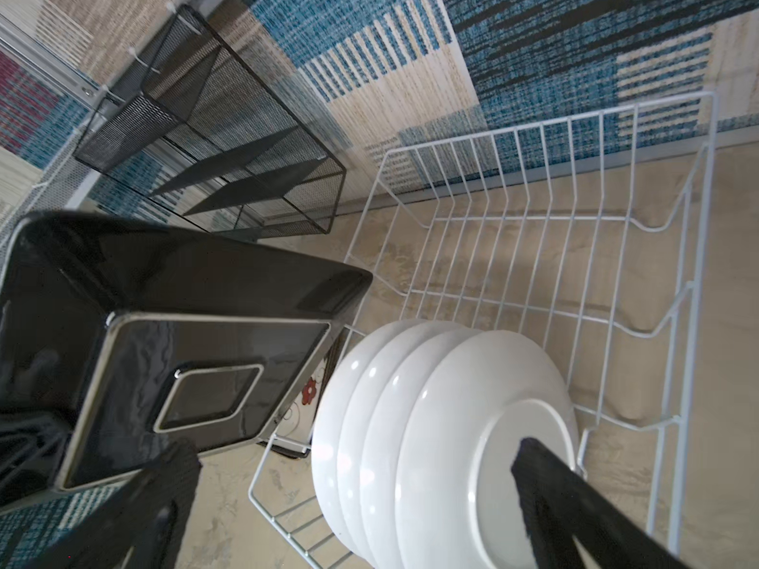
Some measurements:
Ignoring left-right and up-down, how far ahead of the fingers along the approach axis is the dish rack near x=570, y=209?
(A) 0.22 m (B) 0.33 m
B
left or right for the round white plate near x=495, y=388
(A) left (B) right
B
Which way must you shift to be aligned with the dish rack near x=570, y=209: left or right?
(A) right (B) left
A
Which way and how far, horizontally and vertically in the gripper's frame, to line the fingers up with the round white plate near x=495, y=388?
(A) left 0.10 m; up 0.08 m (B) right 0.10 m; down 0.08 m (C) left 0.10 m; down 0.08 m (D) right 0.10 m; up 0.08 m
B
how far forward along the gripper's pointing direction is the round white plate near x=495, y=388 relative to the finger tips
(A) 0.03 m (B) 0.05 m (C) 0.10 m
C
